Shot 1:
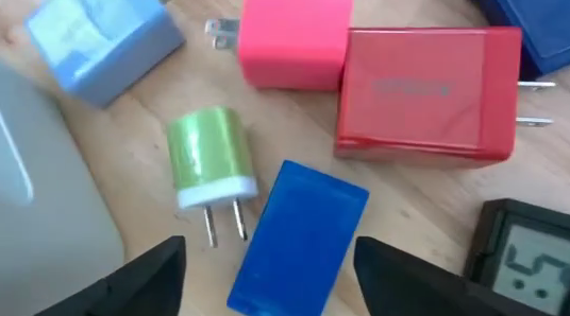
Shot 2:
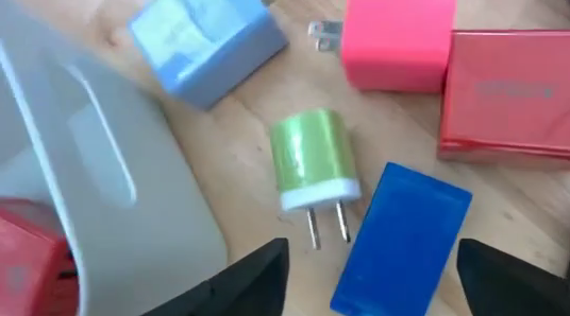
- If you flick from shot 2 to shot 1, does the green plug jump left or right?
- Left
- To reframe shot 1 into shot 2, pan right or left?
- Left
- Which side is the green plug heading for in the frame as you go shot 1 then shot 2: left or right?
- Right
